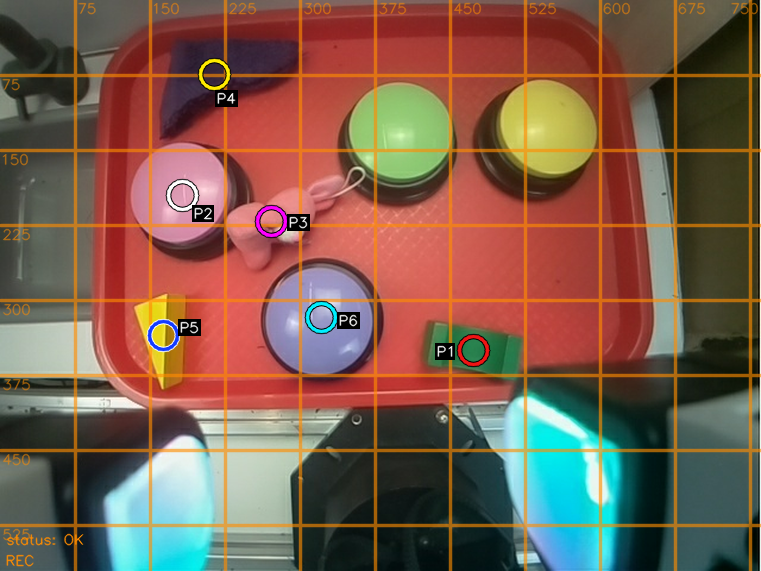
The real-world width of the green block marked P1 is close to 0.030 meters.
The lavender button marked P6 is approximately 0.080 meters in width.
